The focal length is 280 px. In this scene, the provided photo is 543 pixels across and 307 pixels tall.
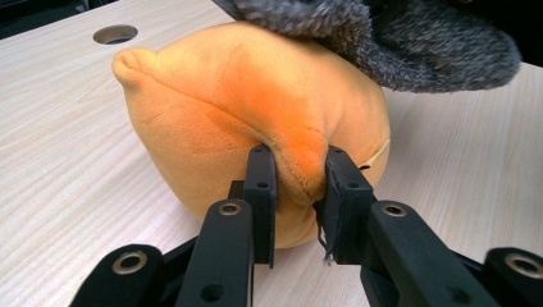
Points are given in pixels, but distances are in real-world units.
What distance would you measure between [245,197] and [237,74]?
5.7 centimetres

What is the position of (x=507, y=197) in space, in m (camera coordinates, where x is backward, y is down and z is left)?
(-0.198, 0.032, -0.169)

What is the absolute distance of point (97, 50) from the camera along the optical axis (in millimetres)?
307

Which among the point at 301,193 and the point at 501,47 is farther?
the point at 501,47

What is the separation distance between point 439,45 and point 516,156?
0.508 ft

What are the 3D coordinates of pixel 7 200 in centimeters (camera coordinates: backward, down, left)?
(-18.0, 3.0, 17.3)

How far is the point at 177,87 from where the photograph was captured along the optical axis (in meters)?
0.10

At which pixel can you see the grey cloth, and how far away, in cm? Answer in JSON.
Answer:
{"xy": [397, 39], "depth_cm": 14.1}

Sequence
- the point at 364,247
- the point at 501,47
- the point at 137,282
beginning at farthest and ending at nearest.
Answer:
the point at 501,47 → the point at 364,247 → the point at 137,282

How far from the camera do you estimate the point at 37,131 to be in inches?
8.76

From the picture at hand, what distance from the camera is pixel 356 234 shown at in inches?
3.01

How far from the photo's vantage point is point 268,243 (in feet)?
0.26

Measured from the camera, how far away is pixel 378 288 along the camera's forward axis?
0.07 meters

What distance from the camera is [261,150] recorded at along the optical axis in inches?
3.75

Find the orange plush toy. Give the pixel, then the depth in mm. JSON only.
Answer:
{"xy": [256, 115], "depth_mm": 93}

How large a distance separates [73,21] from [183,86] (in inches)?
14.49

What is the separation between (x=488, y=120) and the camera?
25.3 centimetres

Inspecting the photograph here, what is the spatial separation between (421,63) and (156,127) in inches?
5.27

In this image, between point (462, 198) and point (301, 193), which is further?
point (462, 198)
